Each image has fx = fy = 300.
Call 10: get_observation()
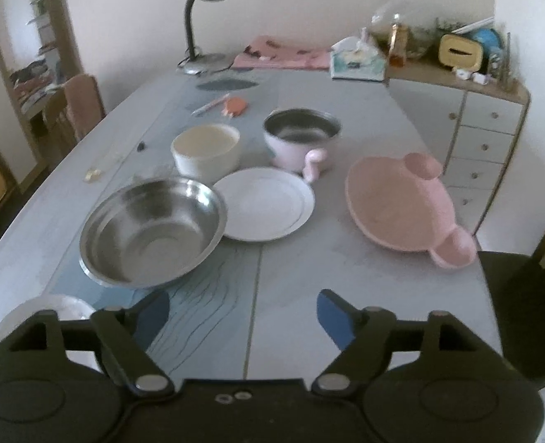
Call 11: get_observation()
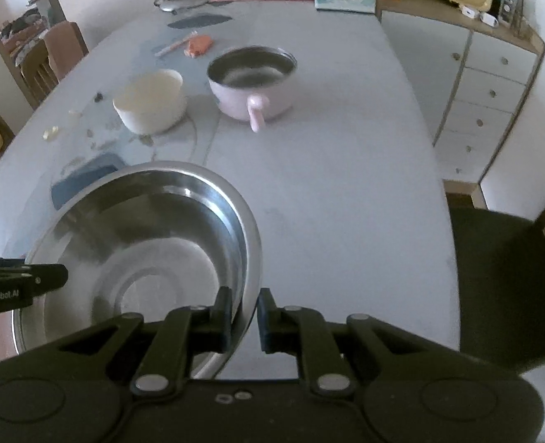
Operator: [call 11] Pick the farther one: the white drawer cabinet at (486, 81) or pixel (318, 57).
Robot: white drawer cabinet at (486, 81)
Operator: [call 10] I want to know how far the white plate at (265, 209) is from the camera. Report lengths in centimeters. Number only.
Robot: 43.9
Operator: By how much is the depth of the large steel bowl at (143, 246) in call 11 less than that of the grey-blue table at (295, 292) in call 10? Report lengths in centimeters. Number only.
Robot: 14.0
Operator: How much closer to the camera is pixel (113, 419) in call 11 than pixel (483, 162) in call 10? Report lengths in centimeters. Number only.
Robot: 95.3
